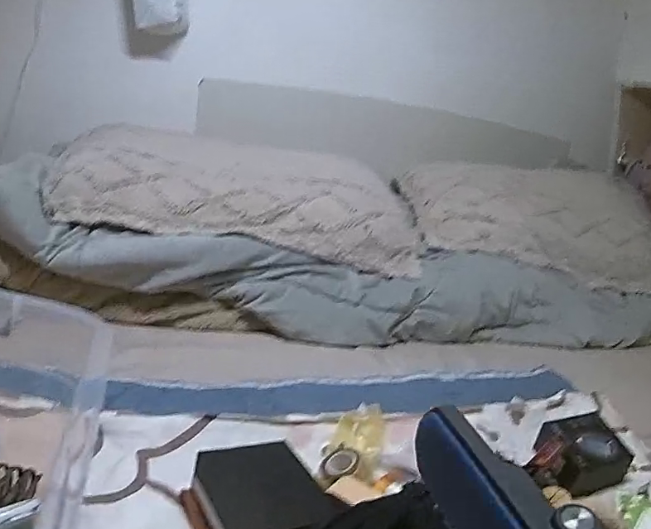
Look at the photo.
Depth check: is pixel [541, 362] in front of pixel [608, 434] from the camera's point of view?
no

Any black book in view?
yes

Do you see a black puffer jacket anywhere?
no

